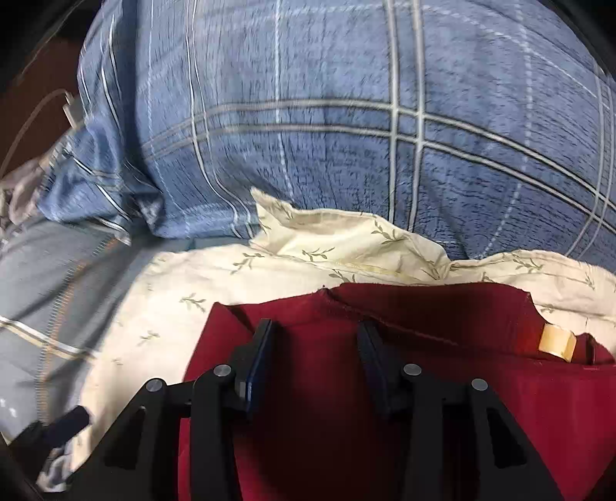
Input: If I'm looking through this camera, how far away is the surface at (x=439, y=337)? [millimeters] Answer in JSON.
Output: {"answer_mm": 93}
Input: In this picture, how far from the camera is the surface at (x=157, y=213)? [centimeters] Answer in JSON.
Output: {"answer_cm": 21.6}
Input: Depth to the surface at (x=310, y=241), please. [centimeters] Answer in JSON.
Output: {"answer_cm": 15.2}
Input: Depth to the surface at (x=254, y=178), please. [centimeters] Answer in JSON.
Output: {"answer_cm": 14.9}
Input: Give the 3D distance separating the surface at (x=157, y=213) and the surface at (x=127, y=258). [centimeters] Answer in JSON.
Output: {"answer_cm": 6.3}
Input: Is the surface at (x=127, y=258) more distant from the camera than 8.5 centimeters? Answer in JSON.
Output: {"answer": true}
